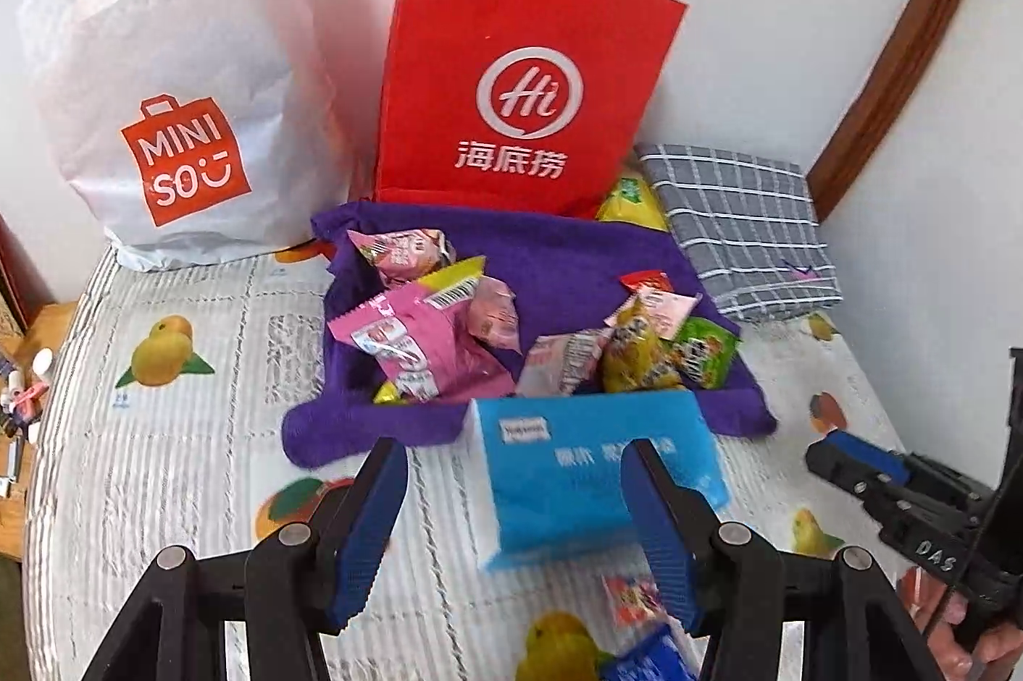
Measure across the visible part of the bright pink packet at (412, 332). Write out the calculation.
True size ~ 7.0 cm
Edge pixels: (397, 288), (436, 400)
Apparent size = sqrt((436 - 397)**2 + (400 - 288)**2) = 119 px
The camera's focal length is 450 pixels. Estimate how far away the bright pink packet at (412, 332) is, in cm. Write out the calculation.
Distance = focal length * true size / apparent size = 450 * 7.0 / 119 = 26.5 cm
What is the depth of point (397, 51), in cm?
26.5
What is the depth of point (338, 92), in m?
0.365
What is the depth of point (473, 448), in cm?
23.9
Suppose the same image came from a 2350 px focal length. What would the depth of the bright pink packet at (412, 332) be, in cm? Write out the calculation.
Distance = focal length * true size / apparent size = 2350 * 7.0 / 119 = 138.2 cm
